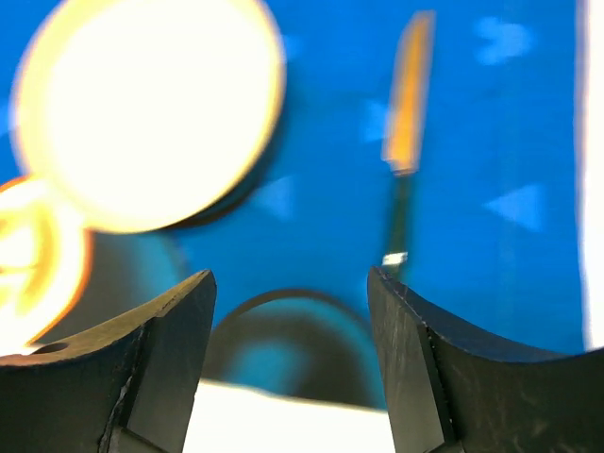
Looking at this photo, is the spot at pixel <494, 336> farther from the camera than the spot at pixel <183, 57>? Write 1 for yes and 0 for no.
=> 0
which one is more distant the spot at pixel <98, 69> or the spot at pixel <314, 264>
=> The spot at pixel <98, 69>.
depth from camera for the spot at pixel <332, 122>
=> 9.9 in.
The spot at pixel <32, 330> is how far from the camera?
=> 11.3 in.
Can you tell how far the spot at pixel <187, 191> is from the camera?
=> 10.3 in.
